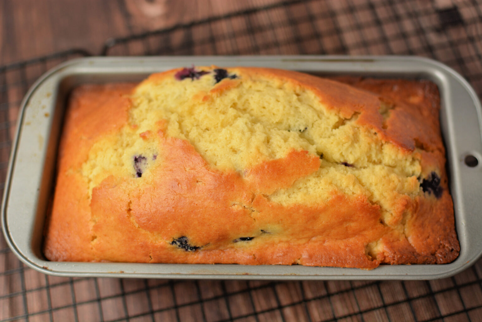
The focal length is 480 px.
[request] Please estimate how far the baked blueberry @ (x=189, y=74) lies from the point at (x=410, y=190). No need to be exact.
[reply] 0.12 meters
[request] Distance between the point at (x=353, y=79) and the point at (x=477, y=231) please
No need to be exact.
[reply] 0.10 meters
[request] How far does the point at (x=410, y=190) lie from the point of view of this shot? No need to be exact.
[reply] 0.23 meters
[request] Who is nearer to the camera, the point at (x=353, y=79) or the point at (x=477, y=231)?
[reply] the point at (x=477, y=231)
